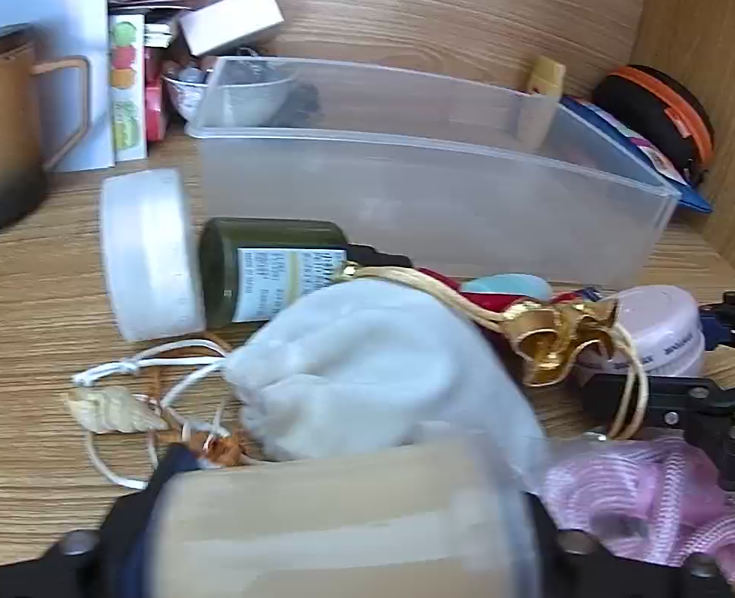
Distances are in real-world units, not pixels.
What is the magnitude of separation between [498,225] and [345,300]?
0.405 ft

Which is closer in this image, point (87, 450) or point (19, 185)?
point (87, 450)

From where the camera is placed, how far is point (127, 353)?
0.168 metres

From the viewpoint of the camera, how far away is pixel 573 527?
0.411ft

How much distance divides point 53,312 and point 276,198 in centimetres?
11.4

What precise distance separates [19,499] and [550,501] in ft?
0.577

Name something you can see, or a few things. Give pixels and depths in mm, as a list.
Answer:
- jar (345, 568): 69 mm

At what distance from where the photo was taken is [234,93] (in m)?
0.297

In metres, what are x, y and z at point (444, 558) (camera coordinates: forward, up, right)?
(0.070, -0.044, 0.014)

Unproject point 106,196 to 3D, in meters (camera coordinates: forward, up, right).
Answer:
(0.146, 0.039, -0.092)

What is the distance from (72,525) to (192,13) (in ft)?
1.072

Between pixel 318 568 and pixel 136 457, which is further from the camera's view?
pixel 136 457

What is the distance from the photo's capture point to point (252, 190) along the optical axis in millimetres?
193

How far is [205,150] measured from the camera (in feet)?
0.567

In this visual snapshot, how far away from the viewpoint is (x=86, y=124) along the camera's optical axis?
0.229 m

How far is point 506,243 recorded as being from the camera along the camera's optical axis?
25.0cm

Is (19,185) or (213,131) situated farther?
(19,185)

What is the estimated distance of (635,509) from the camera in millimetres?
130
